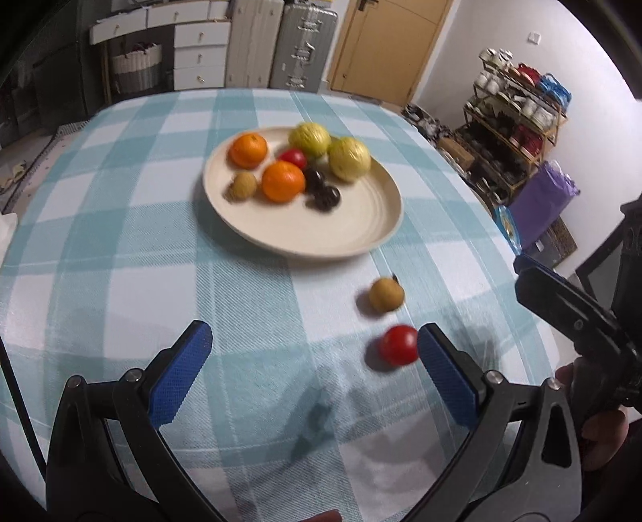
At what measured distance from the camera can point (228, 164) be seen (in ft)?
0.80

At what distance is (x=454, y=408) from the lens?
0.211 ft

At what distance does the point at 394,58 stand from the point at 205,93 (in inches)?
93.58

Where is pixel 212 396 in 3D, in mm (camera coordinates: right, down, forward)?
(-65, 92, 127)

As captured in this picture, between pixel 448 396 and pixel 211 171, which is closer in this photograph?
pixel 448 396

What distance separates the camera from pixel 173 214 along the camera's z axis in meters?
0.20

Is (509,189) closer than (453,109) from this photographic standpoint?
Yes

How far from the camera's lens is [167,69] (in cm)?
113.9

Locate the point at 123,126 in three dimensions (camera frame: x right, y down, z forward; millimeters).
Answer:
(-320, -208, 278)

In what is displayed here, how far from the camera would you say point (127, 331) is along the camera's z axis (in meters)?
0.13

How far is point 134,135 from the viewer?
267 mm

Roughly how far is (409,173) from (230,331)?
328 mm

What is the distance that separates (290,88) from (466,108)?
1282 mm

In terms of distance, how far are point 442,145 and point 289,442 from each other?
178.8 centimetres

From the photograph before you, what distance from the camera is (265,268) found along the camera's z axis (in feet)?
0.64

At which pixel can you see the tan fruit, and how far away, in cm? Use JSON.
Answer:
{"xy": [387, 296], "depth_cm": 17.9}

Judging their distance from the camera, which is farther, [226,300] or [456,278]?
[456,278]

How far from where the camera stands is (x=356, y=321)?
184mm

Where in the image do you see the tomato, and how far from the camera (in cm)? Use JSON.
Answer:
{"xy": [399, 345], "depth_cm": 15.3}
